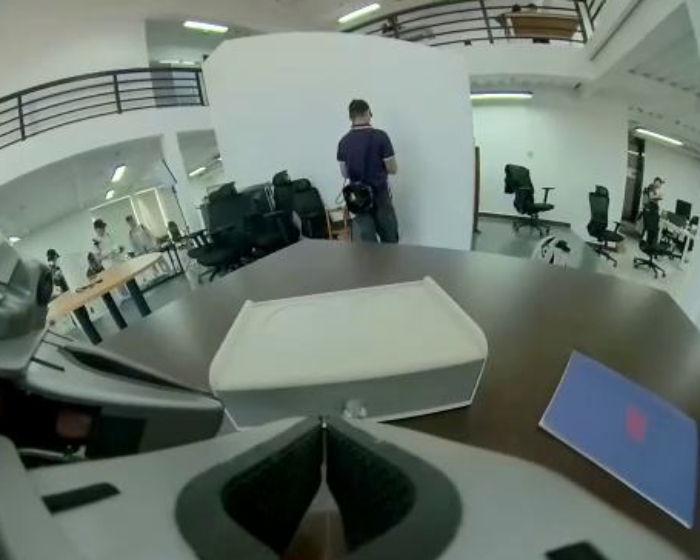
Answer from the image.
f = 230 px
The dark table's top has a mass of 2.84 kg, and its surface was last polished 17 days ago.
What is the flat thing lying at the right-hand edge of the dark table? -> A blue rectangle with a reddish mark
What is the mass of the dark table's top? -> 2.84 kg
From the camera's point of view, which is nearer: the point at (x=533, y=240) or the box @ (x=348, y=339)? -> box @ (x=348, y=339)
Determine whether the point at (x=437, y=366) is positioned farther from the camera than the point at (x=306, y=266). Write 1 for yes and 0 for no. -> 0
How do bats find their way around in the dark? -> Many bats make high-pitched calls and listen for the echoes.
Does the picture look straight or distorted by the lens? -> Distorted, with a wide fisheye look
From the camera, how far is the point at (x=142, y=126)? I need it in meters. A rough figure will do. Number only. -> 2.4
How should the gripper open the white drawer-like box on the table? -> Grip the small knob on its front gently and pull straight out.
